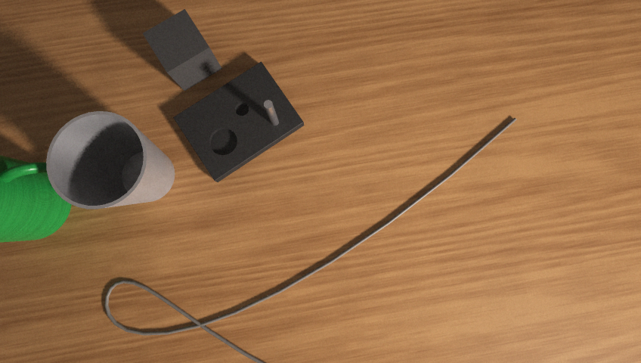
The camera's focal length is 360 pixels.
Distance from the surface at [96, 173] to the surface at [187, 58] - 15.0 cm
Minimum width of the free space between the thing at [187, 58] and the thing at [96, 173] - 6.9 cm
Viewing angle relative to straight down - 7°
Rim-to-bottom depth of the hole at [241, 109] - 0.7 cm
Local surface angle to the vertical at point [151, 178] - 8°
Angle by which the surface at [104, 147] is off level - 82°
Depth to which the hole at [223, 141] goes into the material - 0.6 cm
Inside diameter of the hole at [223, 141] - 3.1 cm
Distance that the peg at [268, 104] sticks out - 5.9 cm
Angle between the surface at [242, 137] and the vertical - 90°
